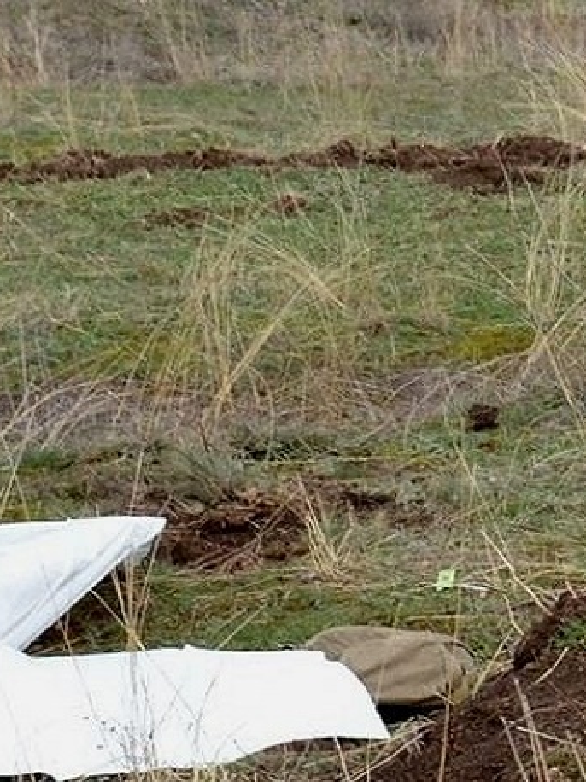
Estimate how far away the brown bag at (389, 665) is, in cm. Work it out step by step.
Edges: (307, 648), (467, 649)
Actual size ≈ 26.1 cm
Apparent size = √((467 - 307)² + (649 - 648)²) = 160 px
Focal length ≈ 4500 px
Depth = focal length · actual size / apparent size = 4500 · 26.1 / 160 = 734.1 cm
